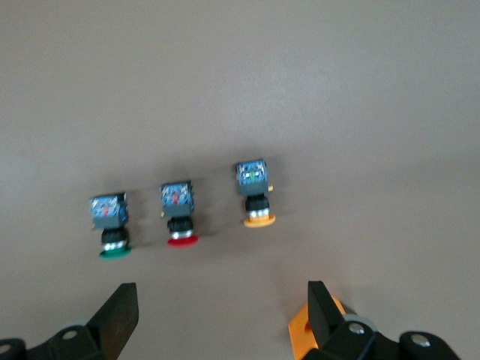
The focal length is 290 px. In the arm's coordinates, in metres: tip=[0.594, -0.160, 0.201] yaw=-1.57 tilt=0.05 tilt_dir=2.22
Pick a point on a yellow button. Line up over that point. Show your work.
Yellow button: at (255, 196)
Going straight down, the gripper lands at: (238, 203)
Gap right in the picture ≈ 0.022 m
Gap up in the picture ≈ 0.012 m
Picture right, in the arm's axes = (cos(yaw), sin(yaw)) = (cos(-1.57), sin(-1.57)) = (0.001, -1.000)
Picture up, in the arm's axes = (-sin(yaw), cos(yaw)) = (1.000, 0.001)
Move = gap right × picture right + gap up × picture up = 0.022 × (0.001, -1.000) + 0.012 × (1.000, 0.001) = (0.012, -0.022) m
Target = tip + move = (0.594, -0.160) + (0.012, -0.022) = (0.606, -0.182) m
Length of the move = √(0.012² + (-0.022)²) = 0.025 m
Lined up before the move (within 0.02 m)? 0.025 ≥ 0.02, so no
